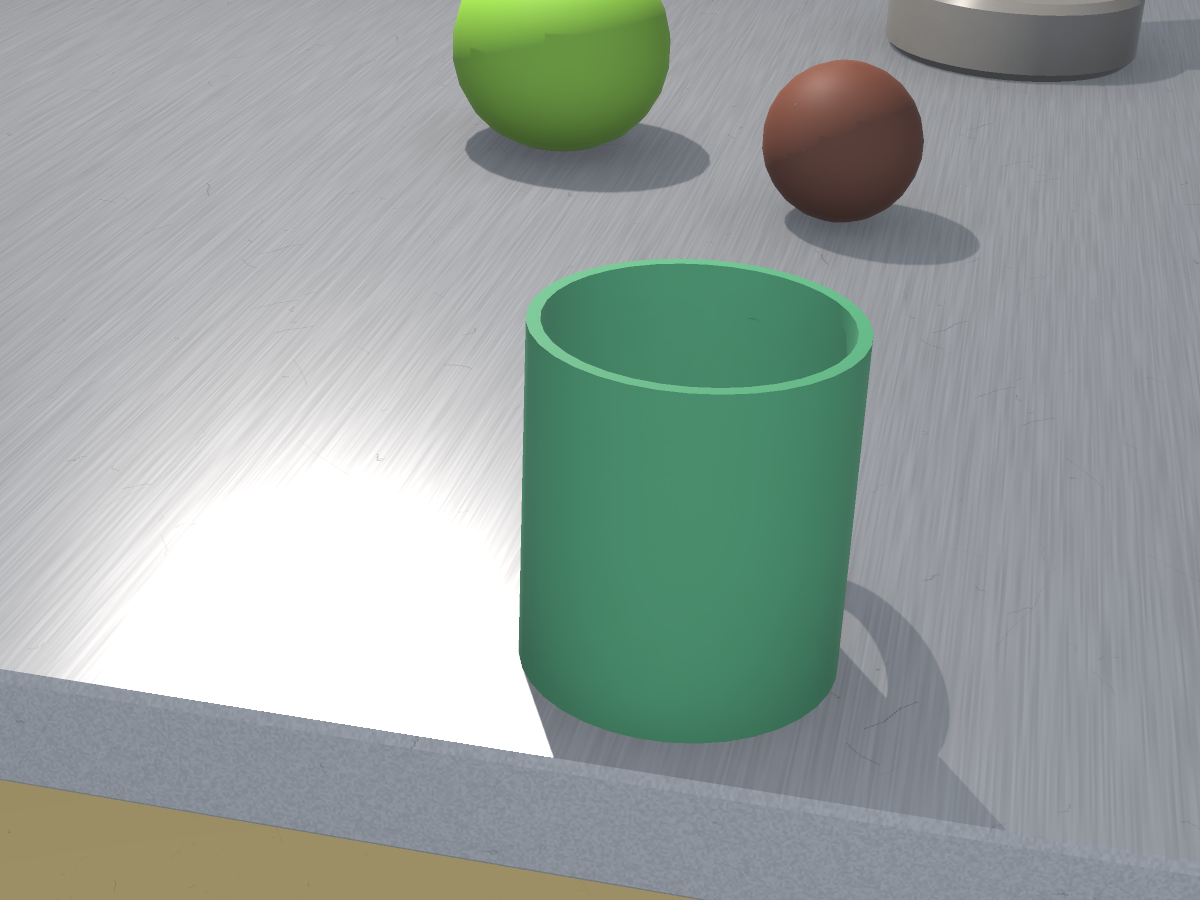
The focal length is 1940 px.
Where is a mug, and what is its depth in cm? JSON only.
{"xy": [688, 495], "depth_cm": 38.0}
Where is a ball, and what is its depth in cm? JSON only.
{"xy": [843, 141], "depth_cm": 66.1}
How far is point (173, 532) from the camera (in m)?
0.477
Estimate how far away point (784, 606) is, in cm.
39.7
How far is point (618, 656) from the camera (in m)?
0.400
